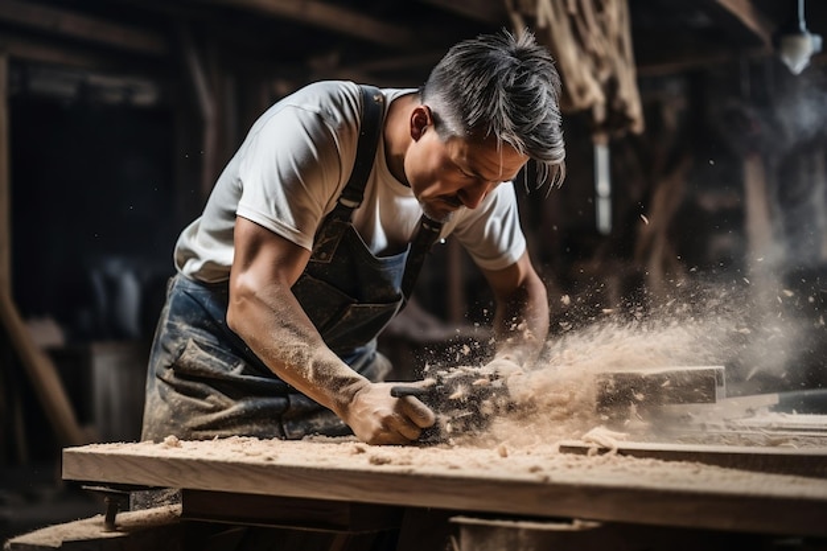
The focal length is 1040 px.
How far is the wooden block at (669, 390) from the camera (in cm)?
276.2
